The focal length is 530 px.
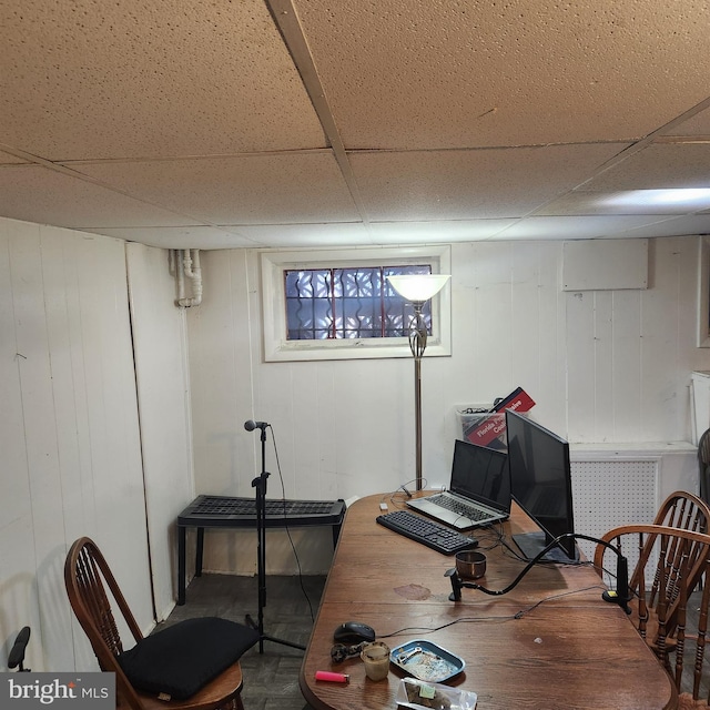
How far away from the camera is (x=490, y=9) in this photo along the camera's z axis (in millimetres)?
622

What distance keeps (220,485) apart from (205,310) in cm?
117

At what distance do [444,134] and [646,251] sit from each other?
265 centimetres

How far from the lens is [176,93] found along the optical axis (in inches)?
33.0

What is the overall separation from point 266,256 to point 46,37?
277 centimetres

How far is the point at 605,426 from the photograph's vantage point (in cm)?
336

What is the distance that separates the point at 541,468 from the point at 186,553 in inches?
97.9

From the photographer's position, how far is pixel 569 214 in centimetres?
228

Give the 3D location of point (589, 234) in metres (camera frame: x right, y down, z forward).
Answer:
(1.33, -0.68, 3.01)

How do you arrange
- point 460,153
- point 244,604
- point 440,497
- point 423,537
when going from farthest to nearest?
point 244,604 > point 440,497 > point 423,537 > point 460,153

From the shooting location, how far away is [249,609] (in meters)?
3.13

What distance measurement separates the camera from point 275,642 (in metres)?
2.83

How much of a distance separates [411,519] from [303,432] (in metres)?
1.25

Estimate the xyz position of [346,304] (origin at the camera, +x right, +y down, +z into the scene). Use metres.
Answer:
(-0.06, -0.34, 3.54)

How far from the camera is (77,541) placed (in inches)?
73.2

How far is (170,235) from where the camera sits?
2.59 metres

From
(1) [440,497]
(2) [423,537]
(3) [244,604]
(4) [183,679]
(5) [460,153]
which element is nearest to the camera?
(5) [460,153]

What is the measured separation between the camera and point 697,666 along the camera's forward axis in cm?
165

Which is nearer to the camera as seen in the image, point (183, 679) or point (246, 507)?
point (183, 679)

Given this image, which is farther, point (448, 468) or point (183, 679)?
point (448, 468)

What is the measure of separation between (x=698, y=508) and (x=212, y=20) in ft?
7.66

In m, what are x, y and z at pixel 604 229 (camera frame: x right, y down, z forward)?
(1.30, -0.66, 2.78)

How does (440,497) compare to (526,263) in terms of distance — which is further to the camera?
(526,263)
